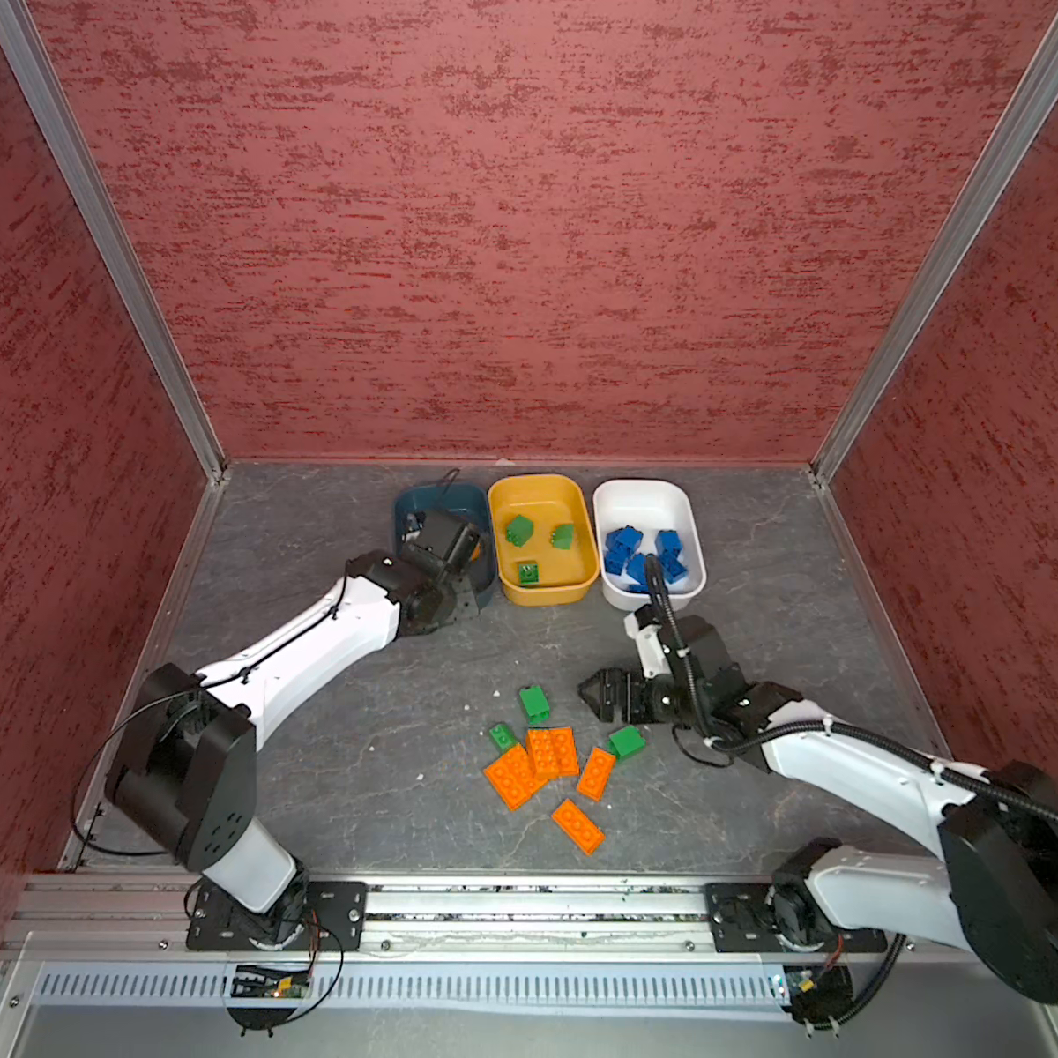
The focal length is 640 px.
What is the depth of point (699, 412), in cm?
117.0
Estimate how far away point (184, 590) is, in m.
1.09
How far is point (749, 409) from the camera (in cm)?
116.3
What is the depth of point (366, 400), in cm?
116.0
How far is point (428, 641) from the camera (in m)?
0.99
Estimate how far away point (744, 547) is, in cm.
111.8
